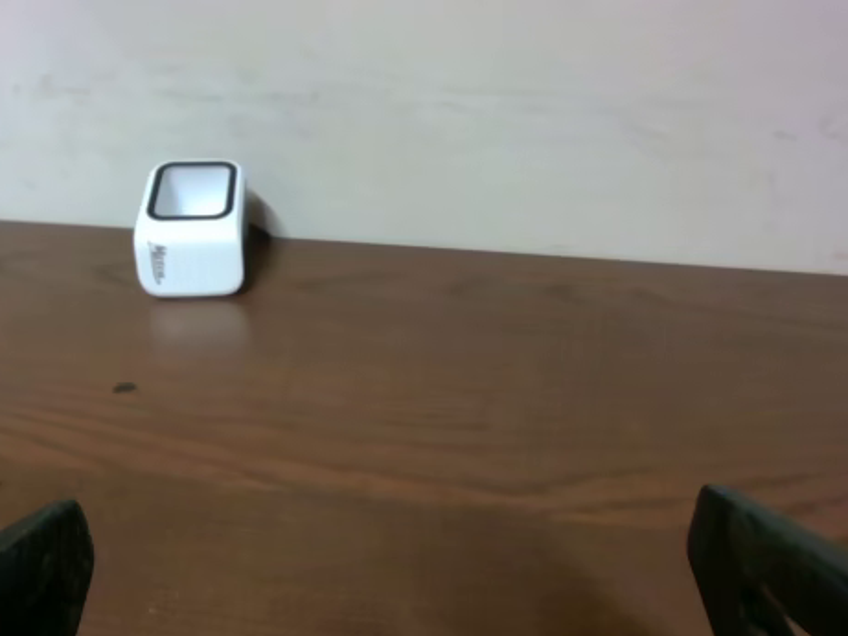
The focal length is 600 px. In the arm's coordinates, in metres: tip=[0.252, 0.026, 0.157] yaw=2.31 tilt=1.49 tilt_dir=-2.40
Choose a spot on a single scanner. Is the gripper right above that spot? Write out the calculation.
Single scanner: at (194, 230)
Going straight down, the gripper lands: below the image
Error right in the image ≈ -0.151 m
Error up in the image ≈ 0.388 m
Image right, in the arm's axes = (cos(yaw), sin(yaw)) = (cos(2.31), sin(2.31)) = (-0.674, 0.739)
Image up, in the arm's axes = (-sin(yaw), cos(yaw)) = (-0.739, -0.674)
Move = error right × image right + error up × image up = -0.151 × (-0.674, 0.739) + 0.388 × (-0.739, -0.674) = (-0.185, -0.373) m
New position = tip + move = (0.252, 0.026) + (-0.185, -0.373) = (0.067, -0.347) m
Distance to move = √((-0.185)² + (-0.373)²) = 0.416 m
Lined up (within 0.02 m)? 0.416 ≥ 0.02, so no
